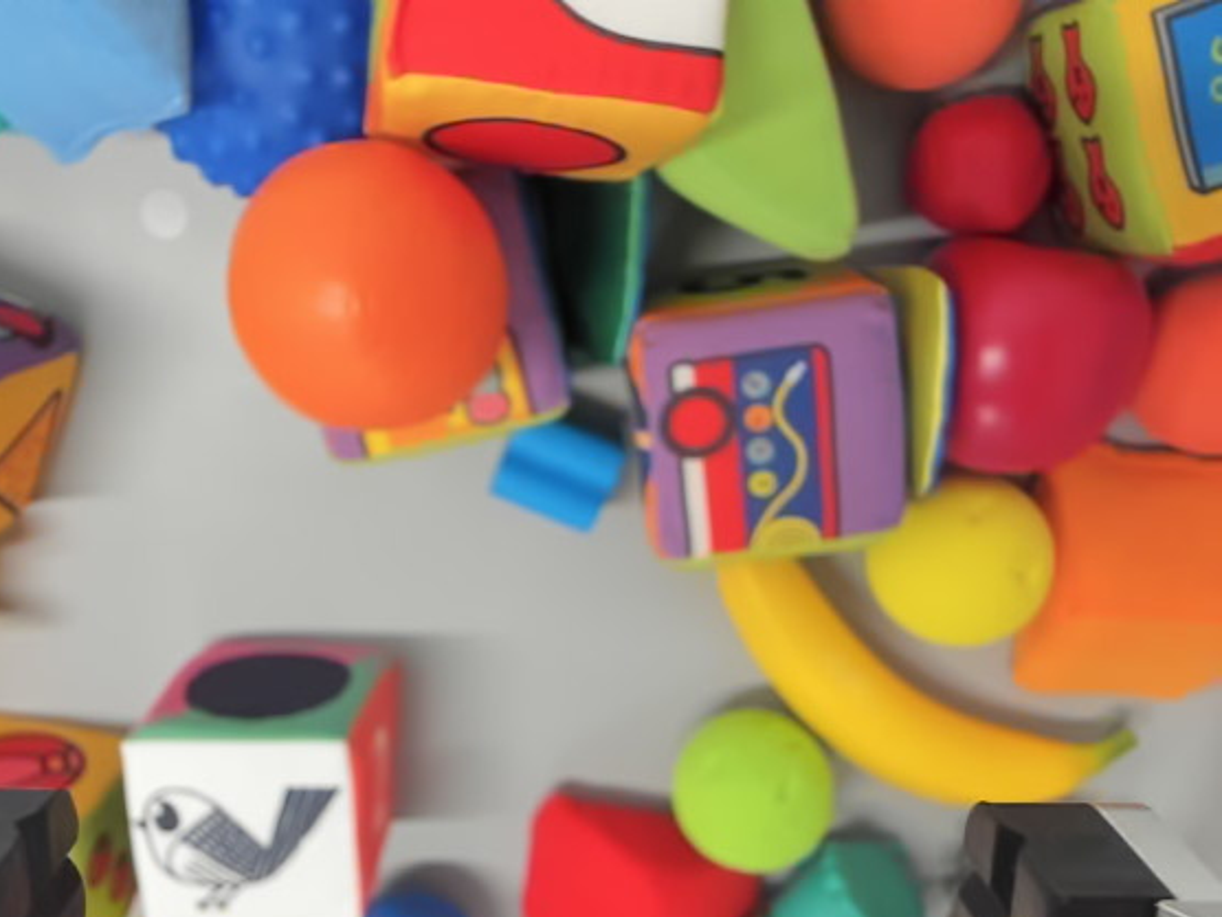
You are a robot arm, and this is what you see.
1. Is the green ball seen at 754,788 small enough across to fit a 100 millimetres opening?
Yes.
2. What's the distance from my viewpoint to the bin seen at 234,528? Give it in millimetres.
About 440 millimetres.
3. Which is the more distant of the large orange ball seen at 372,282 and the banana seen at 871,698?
The banana.
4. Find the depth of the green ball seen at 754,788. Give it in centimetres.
About 41.0 centimetres.
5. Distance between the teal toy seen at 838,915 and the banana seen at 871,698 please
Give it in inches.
About 3.4 inches.
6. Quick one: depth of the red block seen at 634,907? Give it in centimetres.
About 43.2 centimetres.
